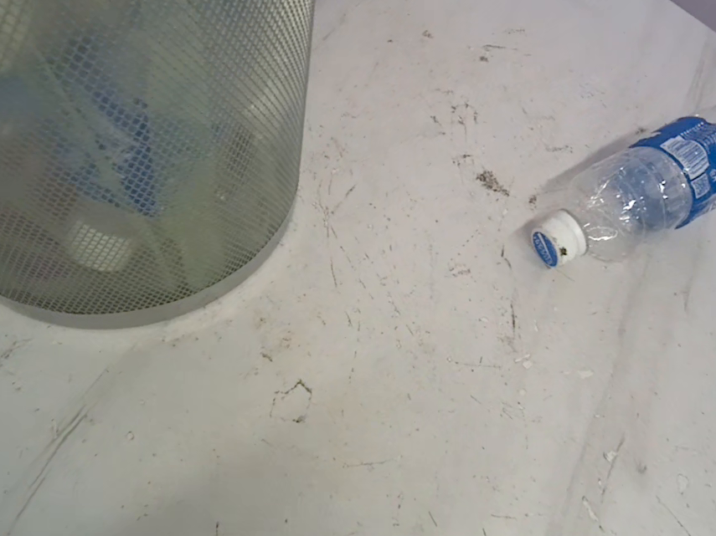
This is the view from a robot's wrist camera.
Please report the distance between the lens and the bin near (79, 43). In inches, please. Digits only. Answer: 7.5
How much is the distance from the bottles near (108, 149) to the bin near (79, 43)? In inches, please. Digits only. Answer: 1.8
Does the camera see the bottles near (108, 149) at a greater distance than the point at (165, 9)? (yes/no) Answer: yes
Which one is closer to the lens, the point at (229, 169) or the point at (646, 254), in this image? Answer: point at (229, 169)
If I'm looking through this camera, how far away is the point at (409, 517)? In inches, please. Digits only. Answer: 11.2
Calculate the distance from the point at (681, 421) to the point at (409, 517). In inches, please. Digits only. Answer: 6.9
